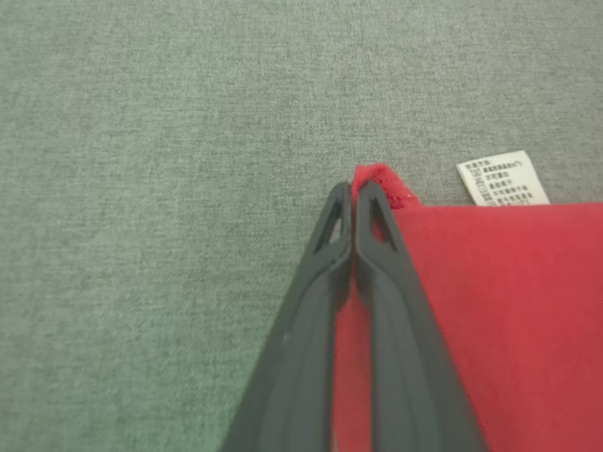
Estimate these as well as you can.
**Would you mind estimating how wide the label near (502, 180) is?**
1.7 centimeters

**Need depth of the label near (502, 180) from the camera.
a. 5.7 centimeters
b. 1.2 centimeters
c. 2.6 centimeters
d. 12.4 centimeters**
d.

